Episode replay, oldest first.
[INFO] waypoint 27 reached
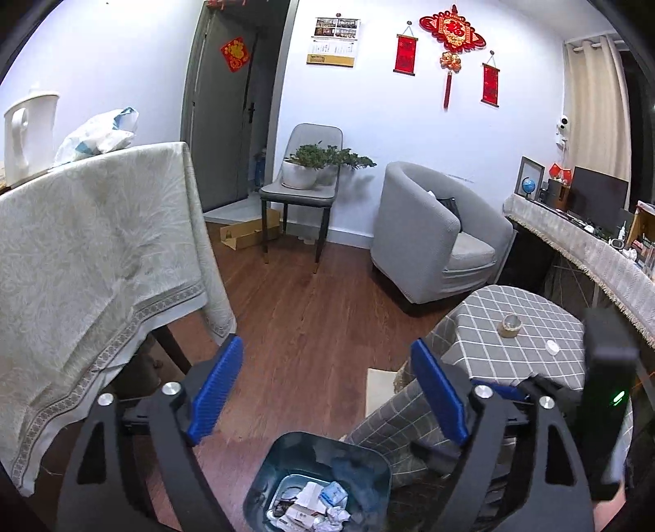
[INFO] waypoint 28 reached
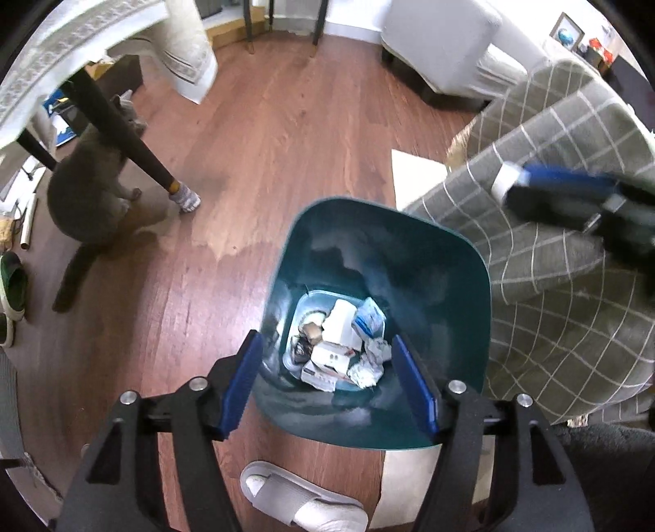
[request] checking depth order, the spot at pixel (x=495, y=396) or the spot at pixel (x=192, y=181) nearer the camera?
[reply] spot at pixel (x=495, y=396)
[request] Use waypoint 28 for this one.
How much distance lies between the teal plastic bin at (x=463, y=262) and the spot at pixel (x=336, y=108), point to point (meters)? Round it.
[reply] 0.7
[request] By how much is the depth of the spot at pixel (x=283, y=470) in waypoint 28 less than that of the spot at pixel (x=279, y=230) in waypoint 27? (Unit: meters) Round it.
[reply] 1.4
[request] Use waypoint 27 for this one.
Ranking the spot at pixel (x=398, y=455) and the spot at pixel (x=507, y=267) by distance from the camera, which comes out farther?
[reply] spot at pixel (x=507, y=267)
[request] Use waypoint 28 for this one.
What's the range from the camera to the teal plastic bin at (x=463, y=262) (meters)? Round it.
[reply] 0.3
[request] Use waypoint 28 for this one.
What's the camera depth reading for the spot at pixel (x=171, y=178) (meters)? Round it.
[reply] 0.4
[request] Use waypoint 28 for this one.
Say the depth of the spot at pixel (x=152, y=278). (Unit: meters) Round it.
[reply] 0.5
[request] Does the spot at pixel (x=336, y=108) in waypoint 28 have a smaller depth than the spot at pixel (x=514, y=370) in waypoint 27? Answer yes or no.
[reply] no
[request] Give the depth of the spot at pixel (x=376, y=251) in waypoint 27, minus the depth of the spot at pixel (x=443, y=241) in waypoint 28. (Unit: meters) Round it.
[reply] 1.1
